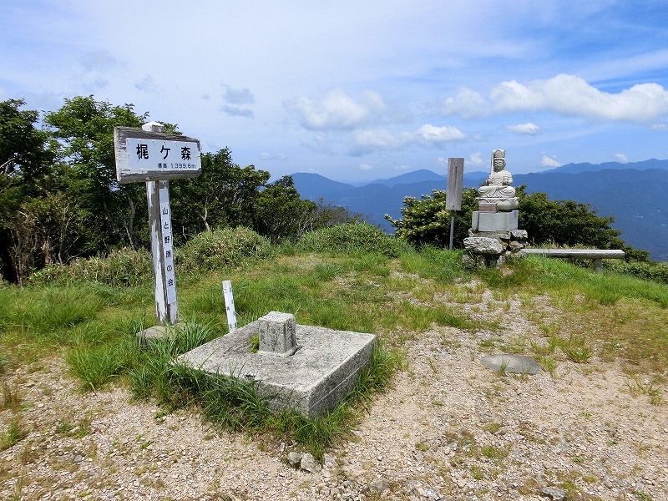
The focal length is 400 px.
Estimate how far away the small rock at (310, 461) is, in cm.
262.7
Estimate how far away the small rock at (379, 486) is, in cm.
250.8
